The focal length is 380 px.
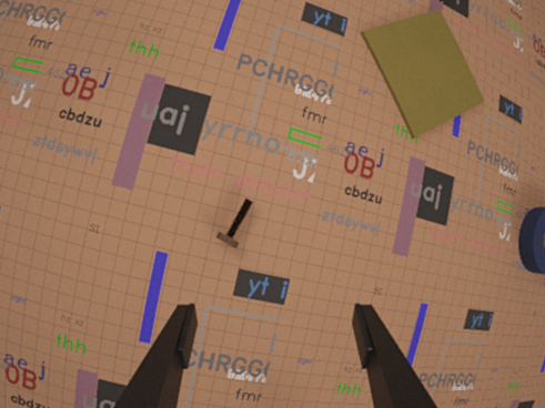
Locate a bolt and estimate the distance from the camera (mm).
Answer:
[235, 224], 234 mm

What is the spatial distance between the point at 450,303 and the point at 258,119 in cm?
21.0

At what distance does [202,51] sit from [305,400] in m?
0.26

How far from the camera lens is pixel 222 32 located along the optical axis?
9.60 inches

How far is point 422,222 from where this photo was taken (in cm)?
27.8

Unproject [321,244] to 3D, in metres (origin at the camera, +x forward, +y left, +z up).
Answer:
(0.257, -0.033, -0.027)

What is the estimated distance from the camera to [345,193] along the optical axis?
262 mm

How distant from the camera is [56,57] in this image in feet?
0.71

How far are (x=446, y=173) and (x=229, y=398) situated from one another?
23.7 centimetres

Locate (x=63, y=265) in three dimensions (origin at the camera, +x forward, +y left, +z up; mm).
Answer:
(216, 132, -39)

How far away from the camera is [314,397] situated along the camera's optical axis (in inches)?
9.98

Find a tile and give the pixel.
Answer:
(423, 70)

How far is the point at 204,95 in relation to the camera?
24.0cm

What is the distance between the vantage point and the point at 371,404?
265mm

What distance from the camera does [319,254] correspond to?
10.10 inches

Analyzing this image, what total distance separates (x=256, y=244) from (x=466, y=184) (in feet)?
0.60
